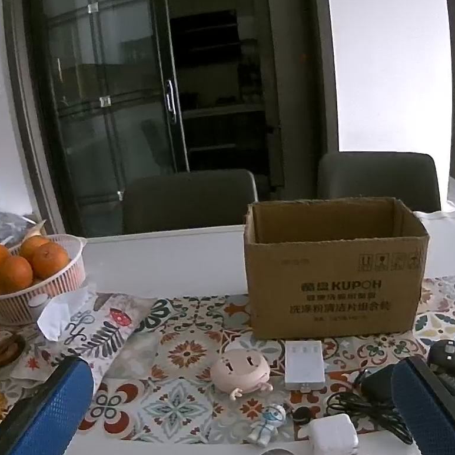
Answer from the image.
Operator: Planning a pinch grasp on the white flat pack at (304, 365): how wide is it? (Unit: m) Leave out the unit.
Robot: 0.051
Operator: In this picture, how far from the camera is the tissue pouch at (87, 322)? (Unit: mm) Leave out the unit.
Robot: 469
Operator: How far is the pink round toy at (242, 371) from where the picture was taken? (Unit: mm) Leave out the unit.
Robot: 408
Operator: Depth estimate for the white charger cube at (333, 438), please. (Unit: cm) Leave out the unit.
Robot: 31.8
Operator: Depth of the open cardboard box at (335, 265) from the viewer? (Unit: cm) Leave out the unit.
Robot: 43.0
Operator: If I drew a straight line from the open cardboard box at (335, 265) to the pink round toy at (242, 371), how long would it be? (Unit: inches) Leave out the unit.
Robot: 6.6
